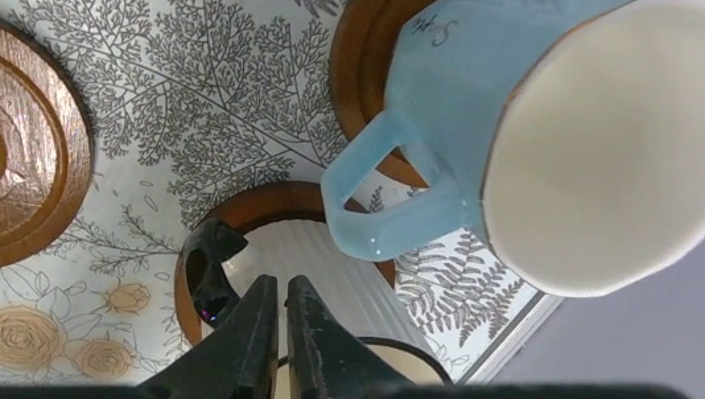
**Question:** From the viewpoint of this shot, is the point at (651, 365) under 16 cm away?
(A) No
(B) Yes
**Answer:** (A)

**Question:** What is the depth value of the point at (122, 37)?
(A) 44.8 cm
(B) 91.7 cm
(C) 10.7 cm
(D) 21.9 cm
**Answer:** (D)

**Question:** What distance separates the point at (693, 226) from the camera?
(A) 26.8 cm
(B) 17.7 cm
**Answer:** (B)

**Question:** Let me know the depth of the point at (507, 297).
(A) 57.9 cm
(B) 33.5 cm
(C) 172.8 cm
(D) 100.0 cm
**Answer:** (B)

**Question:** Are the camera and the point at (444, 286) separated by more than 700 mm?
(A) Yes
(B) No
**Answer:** (B)

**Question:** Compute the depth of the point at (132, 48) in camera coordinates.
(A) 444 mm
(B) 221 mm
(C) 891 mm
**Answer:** (B)

